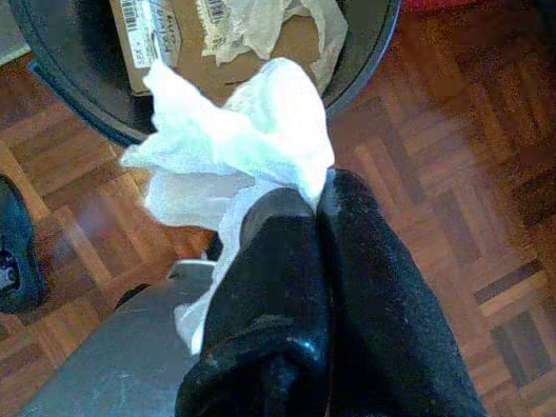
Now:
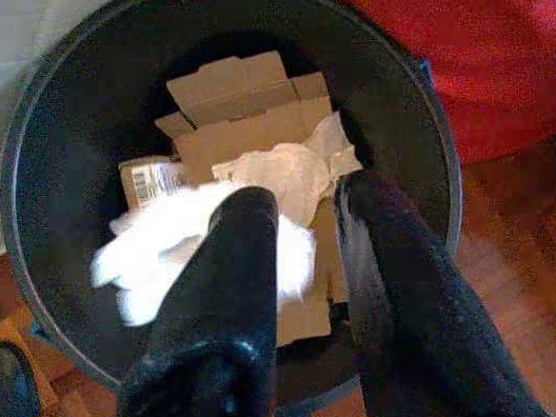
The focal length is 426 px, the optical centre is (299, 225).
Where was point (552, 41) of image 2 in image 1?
out of view
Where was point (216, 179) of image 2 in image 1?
out of view
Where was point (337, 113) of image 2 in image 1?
out of view
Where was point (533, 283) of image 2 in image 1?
[480, 133]
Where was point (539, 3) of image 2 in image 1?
out of view
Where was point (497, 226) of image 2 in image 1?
[453, 78]
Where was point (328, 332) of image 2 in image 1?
hidden
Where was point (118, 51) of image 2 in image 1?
out of view
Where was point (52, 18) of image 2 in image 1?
out of view
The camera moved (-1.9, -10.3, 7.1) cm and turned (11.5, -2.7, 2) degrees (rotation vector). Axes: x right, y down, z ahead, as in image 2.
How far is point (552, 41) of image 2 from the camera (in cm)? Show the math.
Same point in image 1: out of view, so can't triangulate
Estimated depth ≈ 27.6 cm
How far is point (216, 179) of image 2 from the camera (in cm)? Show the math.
Same point in image 1: out of view, so can't triangulate
Estimated depth ≈ 41.4 cm
